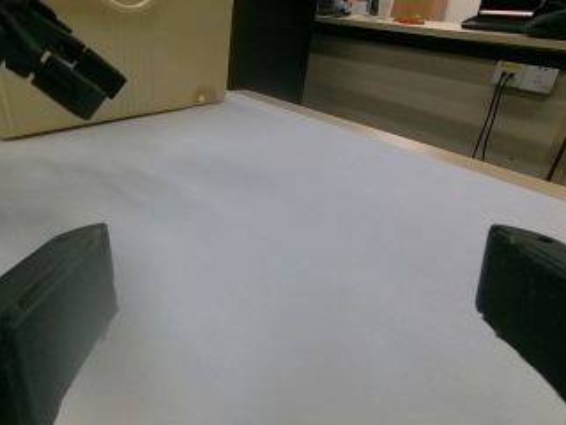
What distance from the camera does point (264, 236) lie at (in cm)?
29.2

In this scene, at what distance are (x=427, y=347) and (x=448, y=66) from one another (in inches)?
57.97

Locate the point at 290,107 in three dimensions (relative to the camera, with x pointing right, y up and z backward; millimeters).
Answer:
(13, 187, -687)

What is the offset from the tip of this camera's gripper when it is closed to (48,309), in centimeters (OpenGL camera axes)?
(-4.1, -1.0, 5.1)

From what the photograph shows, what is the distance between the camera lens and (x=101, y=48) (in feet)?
1.460

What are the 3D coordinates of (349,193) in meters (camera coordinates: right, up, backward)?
(0.061, 0.017, -0.365)

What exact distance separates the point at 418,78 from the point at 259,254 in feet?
4.842

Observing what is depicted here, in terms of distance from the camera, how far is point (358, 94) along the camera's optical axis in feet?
5.646

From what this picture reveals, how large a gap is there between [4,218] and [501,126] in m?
1.520

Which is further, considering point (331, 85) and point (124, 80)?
point (331, 85)

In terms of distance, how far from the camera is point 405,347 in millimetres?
210

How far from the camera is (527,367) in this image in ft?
0.672

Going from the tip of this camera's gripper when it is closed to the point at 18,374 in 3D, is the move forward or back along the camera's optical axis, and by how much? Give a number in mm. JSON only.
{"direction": "back", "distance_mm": 57}

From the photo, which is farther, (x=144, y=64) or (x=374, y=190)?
(x=144, y=64)

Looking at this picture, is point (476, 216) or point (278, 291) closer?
point (278, 291)

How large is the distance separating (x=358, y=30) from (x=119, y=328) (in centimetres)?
169.1

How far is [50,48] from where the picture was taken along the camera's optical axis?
0.941ft

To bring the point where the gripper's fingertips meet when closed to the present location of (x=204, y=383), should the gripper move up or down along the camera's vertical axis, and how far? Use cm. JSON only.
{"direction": "down", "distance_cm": 7.5}

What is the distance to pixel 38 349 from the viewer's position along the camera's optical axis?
0.195 ft

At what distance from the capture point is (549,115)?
1301 millimetres

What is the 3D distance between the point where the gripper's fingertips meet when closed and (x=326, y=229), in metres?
0.198

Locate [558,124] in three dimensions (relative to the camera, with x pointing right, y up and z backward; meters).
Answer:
(0.890, 0.284, -1.296)

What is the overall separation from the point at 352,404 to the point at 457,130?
151.6 cm

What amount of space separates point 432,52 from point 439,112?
0.733 feet

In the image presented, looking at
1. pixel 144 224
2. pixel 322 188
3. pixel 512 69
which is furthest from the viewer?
pixel 512 69

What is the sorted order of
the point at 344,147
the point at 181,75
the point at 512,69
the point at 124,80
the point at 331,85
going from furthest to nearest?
the point at 331,85, the point at 512,69, the point at 181,75, the point at 344,147, the point at 124,80

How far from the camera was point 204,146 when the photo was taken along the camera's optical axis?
444mm
